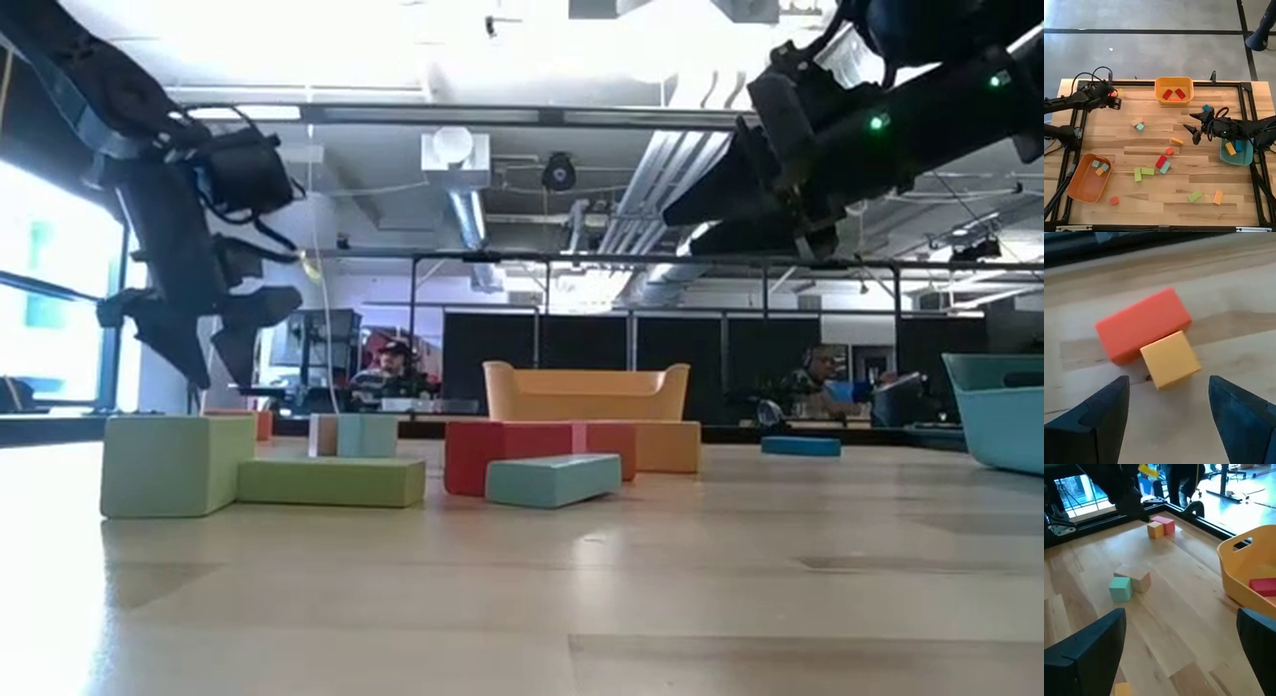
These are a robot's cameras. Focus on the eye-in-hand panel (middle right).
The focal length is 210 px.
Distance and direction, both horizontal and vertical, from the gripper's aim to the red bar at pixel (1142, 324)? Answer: left: 1.7 cm; up: 2.3 cm
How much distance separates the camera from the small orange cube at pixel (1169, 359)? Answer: roughly 13.6 cm
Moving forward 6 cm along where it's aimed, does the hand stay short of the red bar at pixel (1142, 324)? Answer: no
